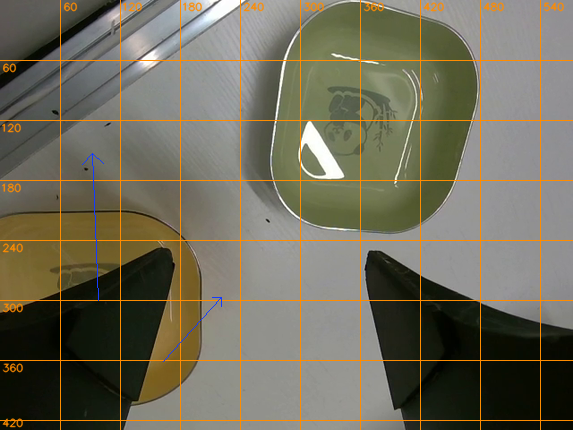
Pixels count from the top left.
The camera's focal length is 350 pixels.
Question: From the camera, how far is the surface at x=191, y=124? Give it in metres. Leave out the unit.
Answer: 0.236

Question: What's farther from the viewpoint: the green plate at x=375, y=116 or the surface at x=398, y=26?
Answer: green plate at x=375, y=116

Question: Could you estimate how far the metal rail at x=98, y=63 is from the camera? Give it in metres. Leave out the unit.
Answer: 0.232

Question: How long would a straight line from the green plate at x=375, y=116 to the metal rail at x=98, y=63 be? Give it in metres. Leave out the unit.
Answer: 0.198

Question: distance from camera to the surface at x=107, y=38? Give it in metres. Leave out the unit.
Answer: 0.231

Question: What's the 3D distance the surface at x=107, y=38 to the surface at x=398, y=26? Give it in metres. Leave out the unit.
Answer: 0.193

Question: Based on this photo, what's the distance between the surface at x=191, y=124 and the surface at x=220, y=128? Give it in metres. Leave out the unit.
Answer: 0.020

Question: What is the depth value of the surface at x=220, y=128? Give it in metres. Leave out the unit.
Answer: 0.242

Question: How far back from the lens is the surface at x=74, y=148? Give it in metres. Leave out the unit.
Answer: 0.224

